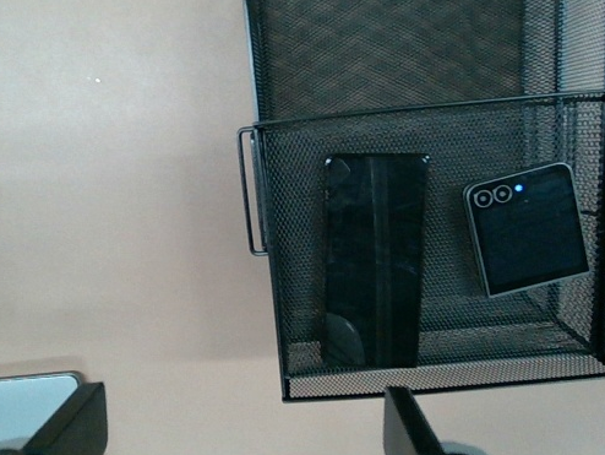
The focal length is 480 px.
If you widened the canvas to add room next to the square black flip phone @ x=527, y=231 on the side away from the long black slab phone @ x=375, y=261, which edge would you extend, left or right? right
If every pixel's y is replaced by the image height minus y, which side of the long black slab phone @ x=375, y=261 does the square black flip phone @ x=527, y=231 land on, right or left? right
